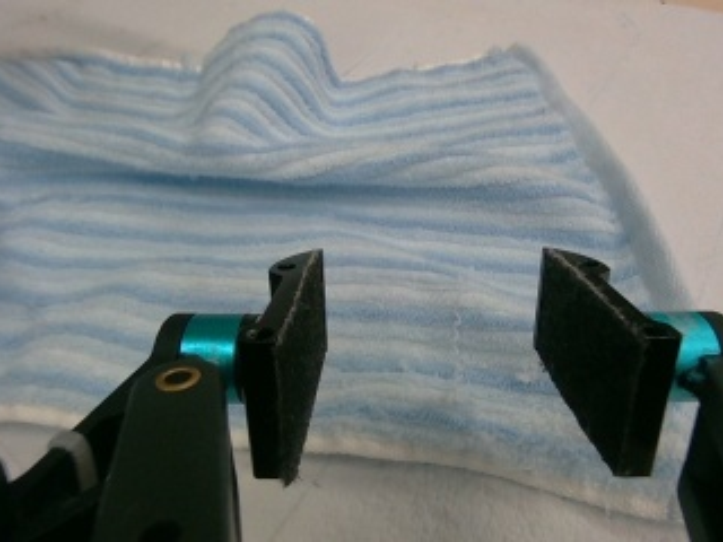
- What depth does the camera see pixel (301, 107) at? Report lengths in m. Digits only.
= 0.246
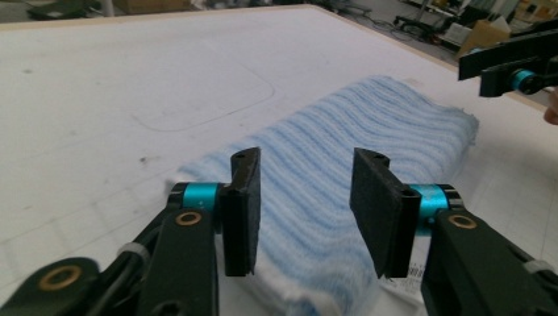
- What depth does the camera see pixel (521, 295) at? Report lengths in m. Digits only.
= 0.048
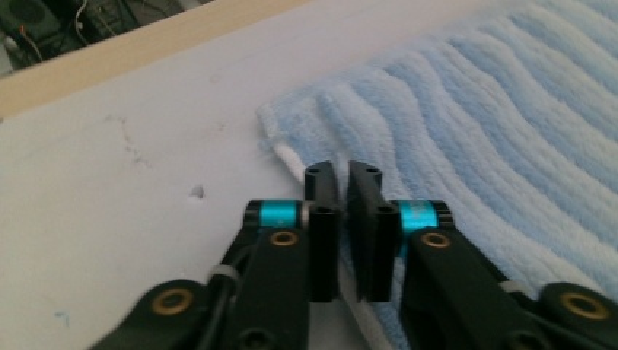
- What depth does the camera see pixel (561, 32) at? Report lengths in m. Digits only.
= 0.154
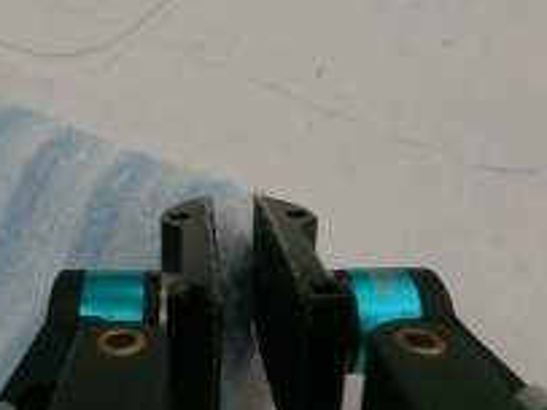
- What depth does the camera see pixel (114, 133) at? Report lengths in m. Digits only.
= 0.157
